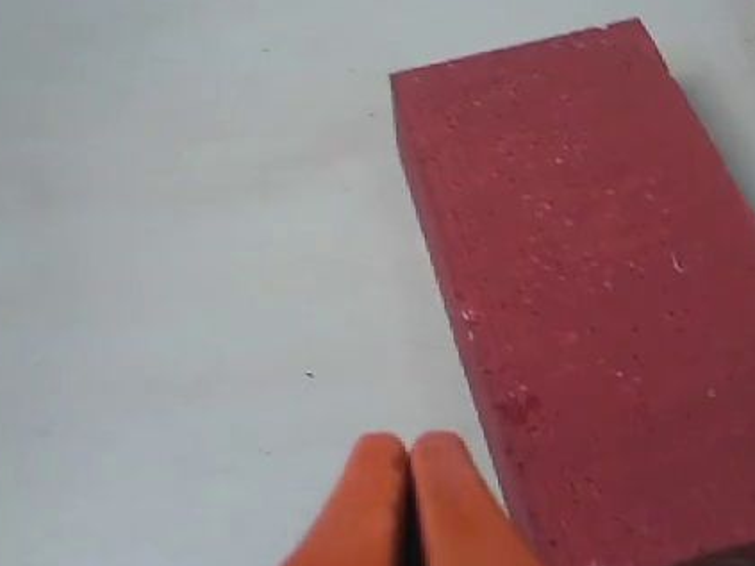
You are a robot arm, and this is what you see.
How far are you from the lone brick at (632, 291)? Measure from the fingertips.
0.224 meters.
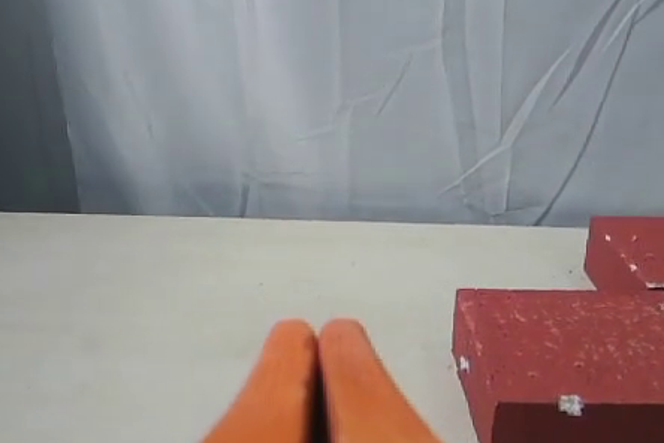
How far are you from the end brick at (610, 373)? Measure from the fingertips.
0.339 meters.
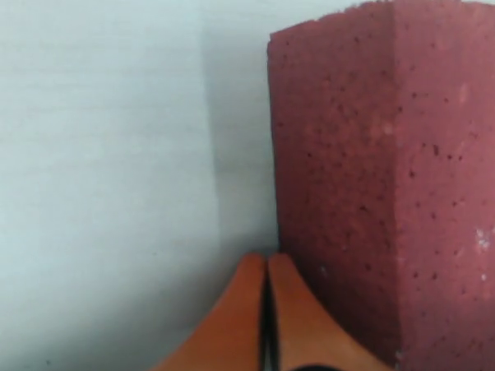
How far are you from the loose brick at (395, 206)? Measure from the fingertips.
0.053 meters.
